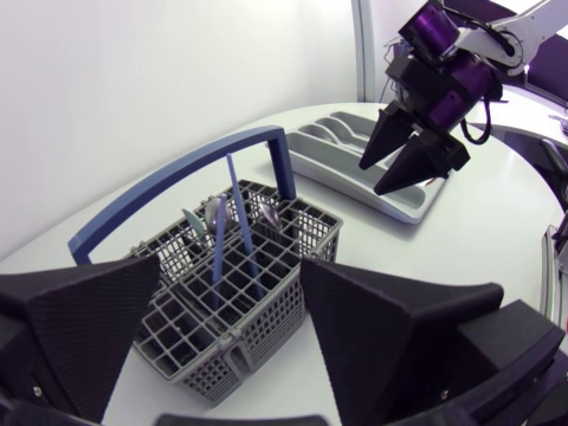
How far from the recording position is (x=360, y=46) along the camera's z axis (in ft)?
2.724

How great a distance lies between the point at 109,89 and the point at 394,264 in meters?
0.675

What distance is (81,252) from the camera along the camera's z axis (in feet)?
0.423

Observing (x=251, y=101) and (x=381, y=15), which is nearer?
(x=251, y=101)

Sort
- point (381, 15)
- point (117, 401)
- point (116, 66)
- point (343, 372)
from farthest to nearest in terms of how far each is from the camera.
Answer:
point (381, 15), point (116, 66), point (117, 401), point (343, 372)

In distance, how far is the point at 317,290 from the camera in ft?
0.305

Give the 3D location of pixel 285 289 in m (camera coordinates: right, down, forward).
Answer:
(0.003, 0.062, 0.213)

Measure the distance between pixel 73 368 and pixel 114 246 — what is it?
18.13 inches

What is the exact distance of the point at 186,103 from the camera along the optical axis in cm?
65.6

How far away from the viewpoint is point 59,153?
0.440 metres

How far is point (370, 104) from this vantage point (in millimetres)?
912

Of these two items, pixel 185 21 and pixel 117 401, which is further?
pixel 185 21

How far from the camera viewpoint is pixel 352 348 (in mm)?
67

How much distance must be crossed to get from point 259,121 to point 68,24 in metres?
0.653

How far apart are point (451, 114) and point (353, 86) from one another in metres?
1.213

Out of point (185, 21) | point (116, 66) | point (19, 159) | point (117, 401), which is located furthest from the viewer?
point (185, 21)

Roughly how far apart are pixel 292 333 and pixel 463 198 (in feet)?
1.380

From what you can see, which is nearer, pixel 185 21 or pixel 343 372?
pixel 343 372

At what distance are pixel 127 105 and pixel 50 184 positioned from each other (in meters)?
0.272

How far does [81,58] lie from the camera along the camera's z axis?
388 mm

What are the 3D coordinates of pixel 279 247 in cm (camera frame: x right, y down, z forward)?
(-0.3, 3.1, 24.1)

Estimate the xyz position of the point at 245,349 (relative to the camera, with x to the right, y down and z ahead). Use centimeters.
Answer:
(-2.9, 11.7, 20.7)

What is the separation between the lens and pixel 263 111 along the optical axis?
2.918ft
